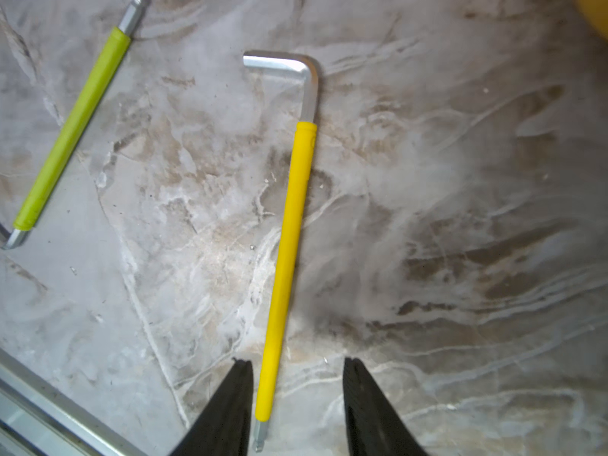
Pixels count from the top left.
Q: What's the left-right, up-down, front-back correction to get the jaws on the yellow-sleeved hex key located at (298, 65) (inches)?
A: Left: 0.1 in, up: 3.8 in, forward: 2.8 in.
